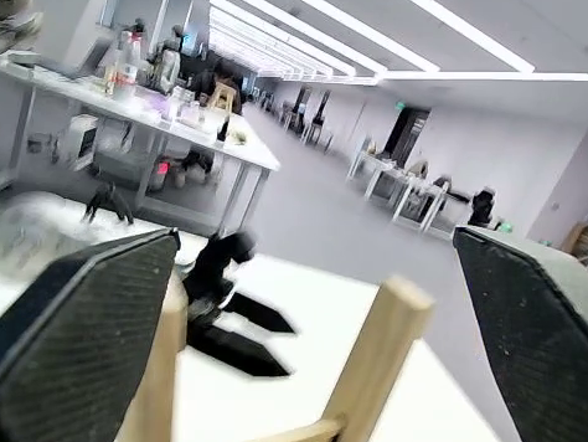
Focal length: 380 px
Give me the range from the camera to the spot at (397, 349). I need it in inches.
8.4 in

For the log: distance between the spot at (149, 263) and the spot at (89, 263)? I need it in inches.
0.8 in

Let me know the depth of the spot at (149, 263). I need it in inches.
3.4 in

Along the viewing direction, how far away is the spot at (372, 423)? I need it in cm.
23.4 cm

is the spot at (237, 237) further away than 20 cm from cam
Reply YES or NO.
YES

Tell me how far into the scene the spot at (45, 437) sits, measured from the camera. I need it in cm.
5.5 cm

